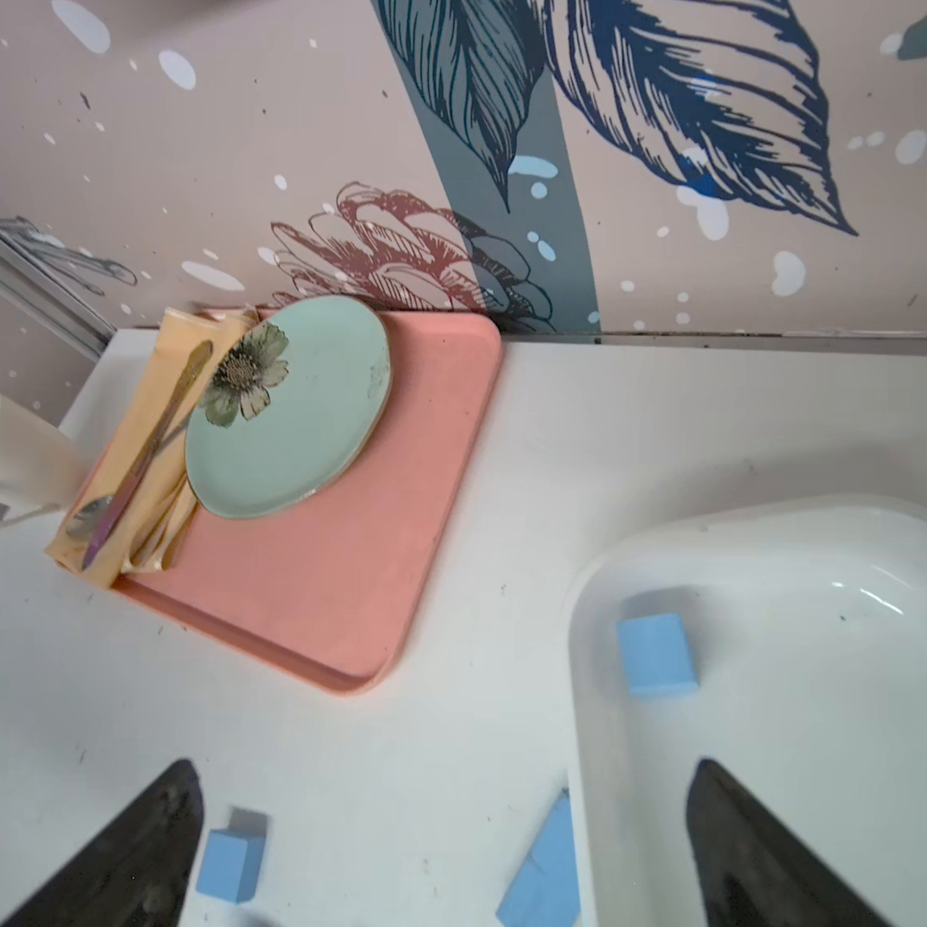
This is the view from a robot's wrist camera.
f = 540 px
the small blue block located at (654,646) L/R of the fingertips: right
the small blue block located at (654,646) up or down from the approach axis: down
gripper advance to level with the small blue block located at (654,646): 13cm
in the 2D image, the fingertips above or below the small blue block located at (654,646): below
